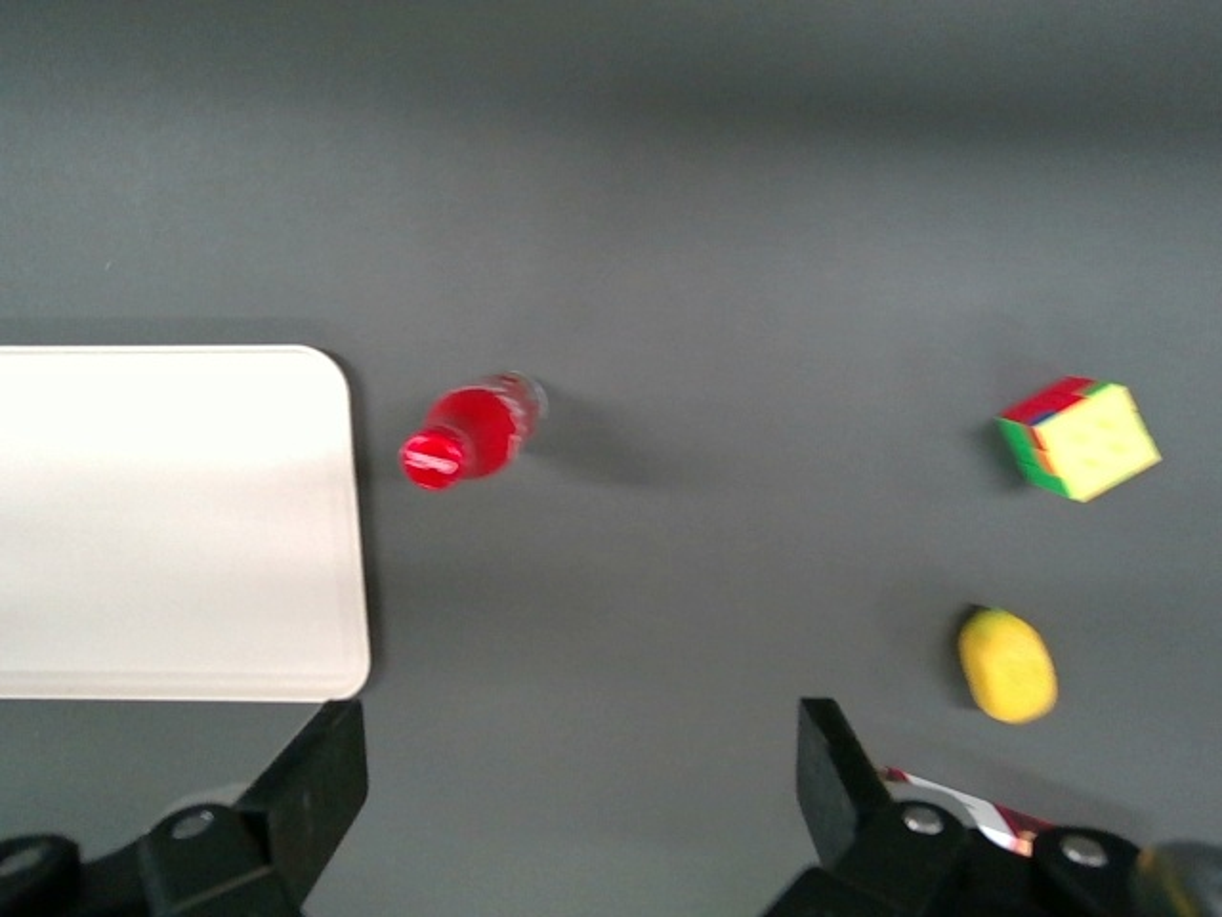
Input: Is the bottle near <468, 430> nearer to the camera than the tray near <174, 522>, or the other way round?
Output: The bottle.
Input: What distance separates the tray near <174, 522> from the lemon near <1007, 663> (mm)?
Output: 588 millimeters.
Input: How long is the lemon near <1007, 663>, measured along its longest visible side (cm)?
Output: 8.0 centimeters.
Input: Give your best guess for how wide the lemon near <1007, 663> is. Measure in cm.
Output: 5.5 centimeters.
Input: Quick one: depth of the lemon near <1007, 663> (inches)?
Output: 19.2 inches.
